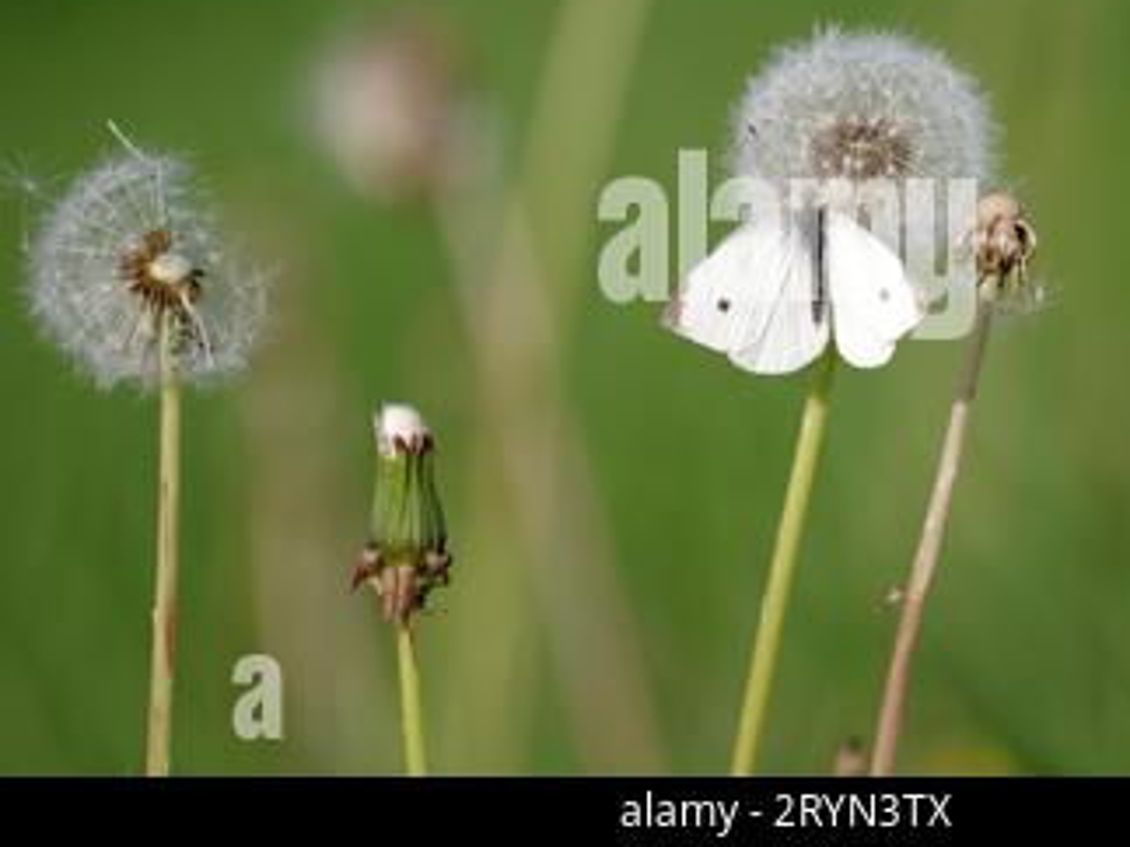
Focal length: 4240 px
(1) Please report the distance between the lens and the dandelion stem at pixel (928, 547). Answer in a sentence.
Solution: The depth is 29.0 inches.
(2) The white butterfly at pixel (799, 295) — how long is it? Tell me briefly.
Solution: Estimated 1.7 inches.
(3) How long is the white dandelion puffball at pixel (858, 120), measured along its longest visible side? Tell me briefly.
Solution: close to 1.8 inches
